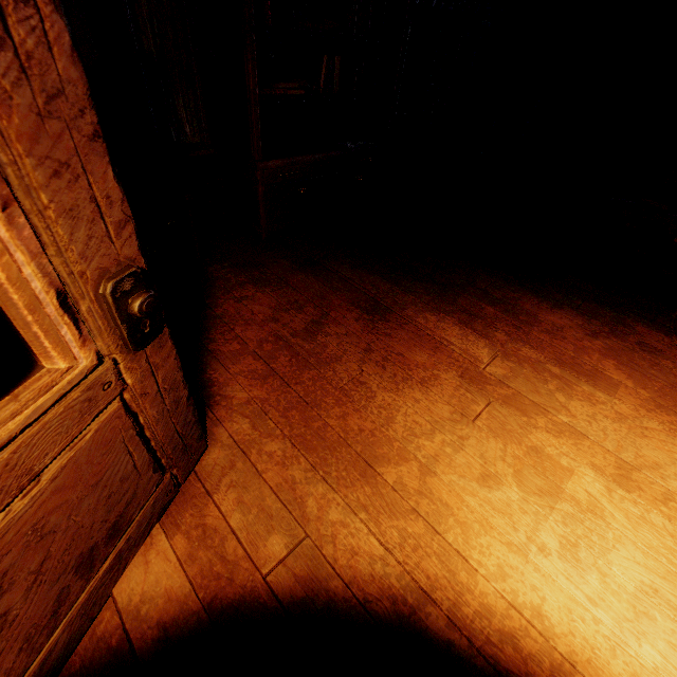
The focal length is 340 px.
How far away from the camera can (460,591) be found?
1514 millimetres

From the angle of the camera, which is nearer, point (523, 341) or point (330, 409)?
point (330, 409)

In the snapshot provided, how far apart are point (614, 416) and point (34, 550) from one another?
3100 millimetres

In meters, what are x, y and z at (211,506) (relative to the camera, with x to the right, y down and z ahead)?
(-0.64, 0.84, 1.69)

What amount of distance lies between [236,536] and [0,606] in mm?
826

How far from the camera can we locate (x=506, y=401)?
2.35 metres

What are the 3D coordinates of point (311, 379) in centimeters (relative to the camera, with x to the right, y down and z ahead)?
(-19, 28, 235)

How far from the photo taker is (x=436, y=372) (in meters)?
2.49

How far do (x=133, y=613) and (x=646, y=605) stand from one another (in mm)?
2229

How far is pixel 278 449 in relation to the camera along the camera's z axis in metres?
1.94

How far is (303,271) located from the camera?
3.36 m

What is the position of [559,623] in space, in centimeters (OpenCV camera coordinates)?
(95, 123, 146)

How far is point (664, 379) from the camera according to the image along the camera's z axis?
2658mm

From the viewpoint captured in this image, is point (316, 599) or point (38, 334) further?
point (316, 599)

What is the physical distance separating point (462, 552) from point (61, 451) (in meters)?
1.70

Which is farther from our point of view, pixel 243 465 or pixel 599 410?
pixel 599 410

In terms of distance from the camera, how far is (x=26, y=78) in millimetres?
688

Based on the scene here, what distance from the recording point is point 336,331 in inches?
108

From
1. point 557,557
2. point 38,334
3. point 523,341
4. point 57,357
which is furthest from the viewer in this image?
point 523,341

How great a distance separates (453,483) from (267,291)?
214 centimetres

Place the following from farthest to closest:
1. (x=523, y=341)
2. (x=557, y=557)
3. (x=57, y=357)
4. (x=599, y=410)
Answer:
(x=523, y=341)
(x=599, y=410)
(x=557, y=557)
(x=57, y=357)

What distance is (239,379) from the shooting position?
2.29m

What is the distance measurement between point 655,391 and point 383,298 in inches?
86.0
